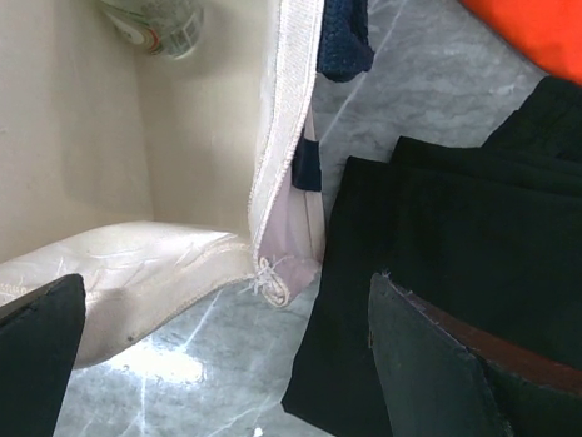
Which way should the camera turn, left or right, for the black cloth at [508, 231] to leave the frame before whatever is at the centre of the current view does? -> left
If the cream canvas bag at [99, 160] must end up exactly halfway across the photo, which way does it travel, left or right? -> right
